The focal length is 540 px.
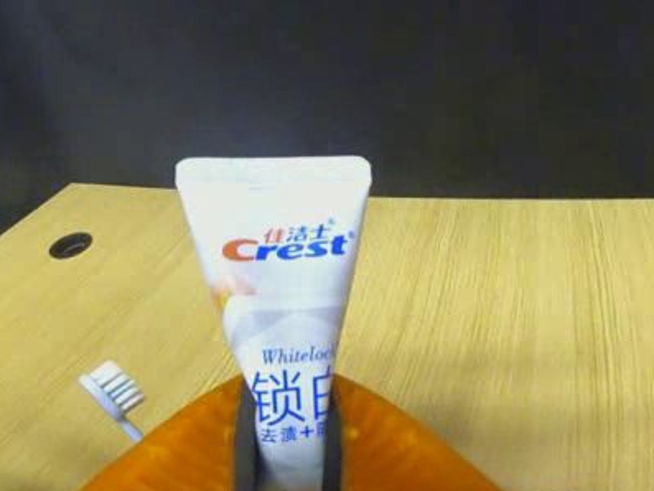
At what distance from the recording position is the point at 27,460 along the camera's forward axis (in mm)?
318

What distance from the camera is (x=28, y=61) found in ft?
1.883

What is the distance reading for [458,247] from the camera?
44.8 centimetres

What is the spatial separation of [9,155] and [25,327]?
1.308ft

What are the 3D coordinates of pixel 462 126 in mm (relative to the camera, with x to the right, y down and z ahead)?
(121, -116, 443)

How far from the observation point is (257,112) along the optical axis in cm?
51.1

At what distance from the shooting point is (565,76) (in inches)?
14.67

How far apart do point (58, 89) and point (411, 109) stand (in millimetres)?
461

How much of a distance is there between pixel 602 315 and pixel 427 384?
14.1cm

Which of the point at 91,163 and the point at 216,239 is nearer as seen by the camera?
the point at 216,239

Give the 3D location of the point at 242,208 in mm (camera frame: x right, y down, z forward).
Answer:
(-18, -9, 114)

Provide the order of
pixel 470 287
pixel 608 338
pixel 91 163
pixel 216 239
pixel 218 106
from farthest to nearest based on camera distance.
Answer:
pixel 91 163 > pixel 218 106 > pixel 470 287 > pixel 608 338 > pixel 216 239

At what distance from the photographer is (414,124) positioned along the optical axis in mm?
459

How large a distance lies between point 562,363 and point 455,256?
14.8cm

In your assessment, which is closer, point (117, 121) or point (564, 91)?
point (564, 91)

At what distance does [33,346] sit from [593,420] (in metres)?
0.452

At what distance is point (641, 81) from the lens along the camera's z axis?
35.0 cm

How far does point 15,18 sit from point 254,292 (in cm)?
64.8

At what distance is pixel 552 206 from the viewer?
18.19 inches

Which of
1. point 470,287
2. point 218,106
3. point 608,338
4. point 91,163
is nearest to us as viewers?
point 608,338

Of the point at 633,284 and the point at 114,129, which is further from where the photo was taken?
the point at 114,129

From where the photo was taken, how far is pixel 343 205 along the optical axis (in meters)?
0.116

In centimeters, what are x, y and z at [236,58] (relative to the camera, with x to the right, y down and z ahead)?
(-8.6, -20.2, 46.7)
